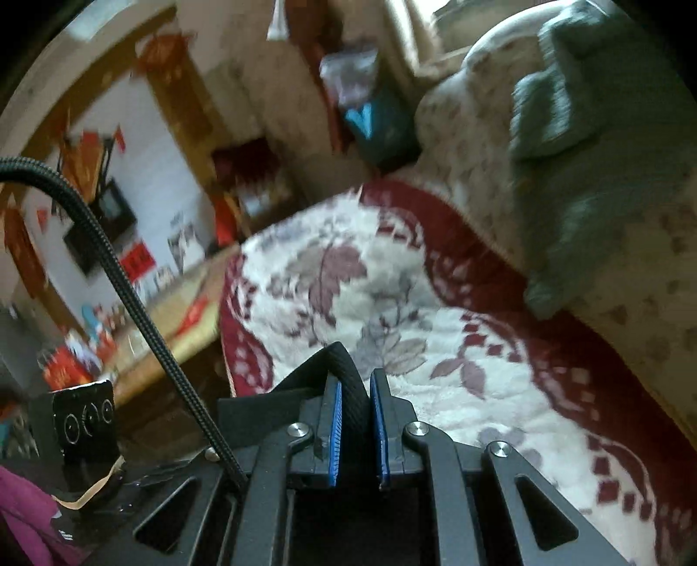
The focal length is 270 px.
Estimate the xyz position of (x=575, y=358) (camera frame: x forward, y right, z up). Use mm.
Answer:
(238, 272, -59)

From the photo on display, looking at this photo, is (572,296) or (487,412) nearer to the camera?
(487,412)

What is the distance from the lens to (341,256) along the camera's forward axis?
45.6 cm

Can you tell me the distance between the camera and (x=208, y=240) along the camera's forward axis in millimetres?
1645

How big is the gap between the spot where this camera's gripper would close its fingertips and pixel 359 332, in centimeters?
29.2

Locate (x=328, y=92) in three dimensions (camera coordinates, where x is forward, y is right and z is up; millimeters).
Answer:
(626, -68, 671)

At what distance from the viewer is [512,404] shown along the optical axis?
0.759 feet

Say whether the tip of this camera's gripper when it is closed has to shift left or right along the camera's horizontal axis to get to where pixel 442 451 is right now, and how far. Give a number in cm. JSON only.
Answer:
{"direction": "right", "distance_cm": 2.5}

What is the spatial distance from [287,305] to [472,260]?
1.044 ft

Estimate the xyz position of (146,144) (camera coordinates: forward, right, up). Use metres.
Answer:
(1.211, -1.441, 1.167)

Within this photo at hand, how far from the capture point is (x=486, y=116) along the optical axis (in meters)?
0.380

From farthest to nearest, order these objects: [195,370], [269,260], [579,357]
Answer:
[195,370] → [269,260] → [579,357]

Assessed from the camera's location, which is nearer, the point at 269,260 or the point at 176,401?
the point at 269,260

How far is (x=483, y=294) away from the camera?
0.385 metres

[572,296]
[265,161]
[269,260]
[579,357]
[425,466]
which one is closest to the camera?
[425,466]

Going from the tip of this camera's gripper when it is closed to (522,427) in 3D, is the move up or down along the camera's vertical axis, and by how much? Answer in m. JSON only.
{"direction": "down", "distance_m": 0.078}

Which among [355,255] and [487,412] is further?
[355,255]

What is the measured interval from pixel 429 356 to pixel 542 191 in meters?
0.288

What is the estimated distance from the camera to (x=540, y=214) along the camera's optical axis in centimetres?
29.2

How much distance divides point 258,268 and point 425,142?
53.9 cm

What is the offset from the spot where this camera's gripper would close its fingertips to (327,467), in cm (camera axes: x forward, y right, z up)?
(-6.5, -0.7, -0.7)

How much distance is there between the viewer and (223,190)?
3.753 feet

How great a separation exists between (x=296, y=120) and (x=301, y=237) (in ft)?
3.322

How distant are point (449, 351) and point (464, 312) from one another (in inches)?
3.47

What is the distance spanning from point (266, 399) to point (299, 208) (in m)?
1.345

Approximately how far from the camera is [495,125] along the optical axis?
1.205ft

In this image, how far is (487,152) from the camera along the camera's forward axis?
39.5cm
